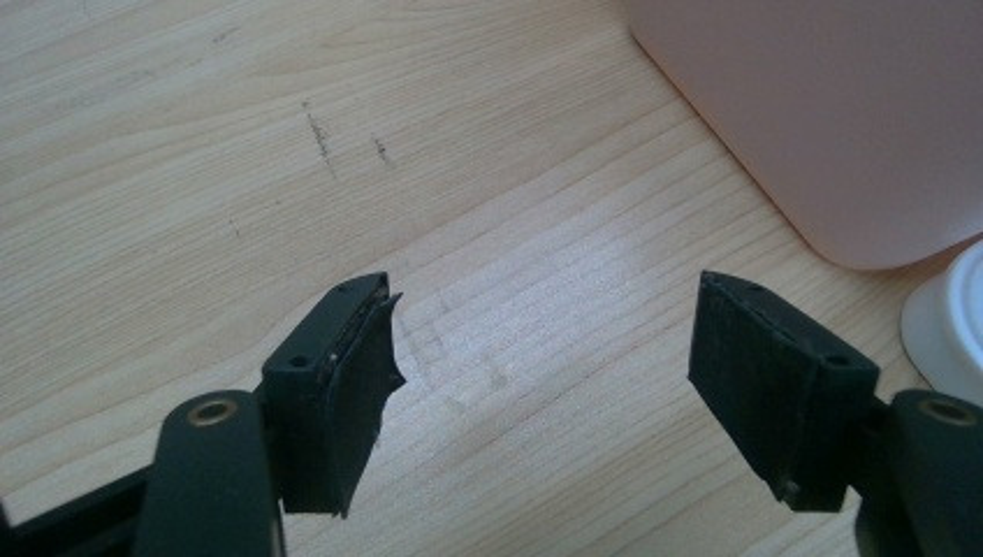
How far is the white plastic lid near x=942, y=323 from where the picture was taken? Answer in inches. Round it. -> 6
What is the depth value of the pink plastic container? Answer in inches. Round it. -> 5
